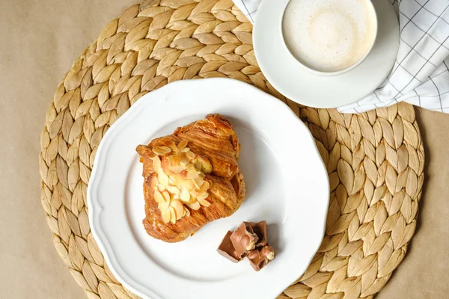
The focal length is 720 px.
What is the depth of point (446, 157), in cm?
78.9
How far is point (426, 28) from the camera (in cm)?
70.0
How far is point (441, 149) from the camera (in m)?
0.789
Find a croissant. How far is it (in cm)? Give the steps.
Location: (191, 179)
Edges: (157, 237), (224, 117)
Size in pixels = √((224 − 157)² + (237 − 117)²) = 137 px
Physical size ≈ 13.5 cm
Distance from the camera = focal length × physical size ÷ size in pixels = 720 × 13.5 ÷ 137 = 70.9 cm
